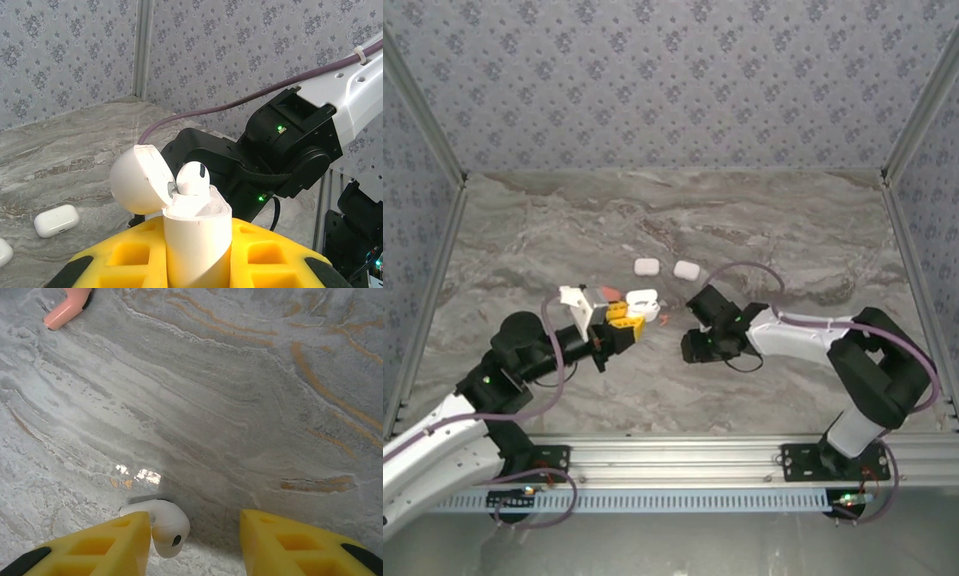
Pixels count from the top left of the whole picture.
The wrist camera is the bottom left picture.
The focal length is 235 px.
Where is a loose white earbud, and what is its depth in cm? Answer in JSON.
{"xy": [160, 521], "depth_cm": 9.3}
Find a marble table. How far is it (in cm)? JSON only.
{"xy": [251, 396], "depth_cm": 8.5}
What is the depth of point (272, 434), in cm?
8.5
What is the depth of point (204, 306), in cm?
8.4
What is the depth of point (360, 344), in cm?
7.3
